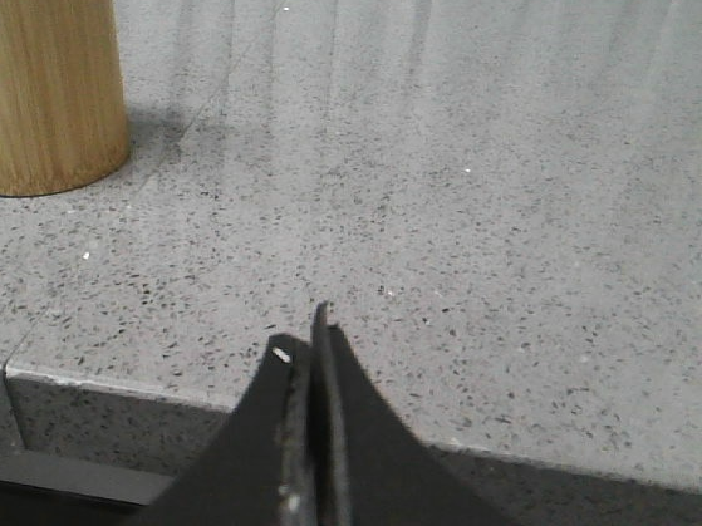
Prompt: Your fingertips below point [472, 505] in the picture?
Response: No.

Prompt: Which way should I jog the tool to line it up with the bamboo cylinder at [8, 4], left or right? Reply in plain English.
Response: The answer is left.

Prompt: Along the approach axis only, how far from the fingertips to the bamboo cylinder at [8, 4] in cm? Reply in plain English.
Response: Roughly 14.1 cm ahead of the tips.

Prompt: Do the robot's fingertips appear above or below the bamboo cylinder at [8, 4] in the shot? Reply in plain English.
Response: The robot's fingertips appear below the bamboo cylinder at [8, 4] in the shot.

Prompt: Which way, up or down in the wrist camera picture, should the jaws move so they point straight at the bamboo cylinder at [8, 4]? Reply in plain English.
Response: It's up.

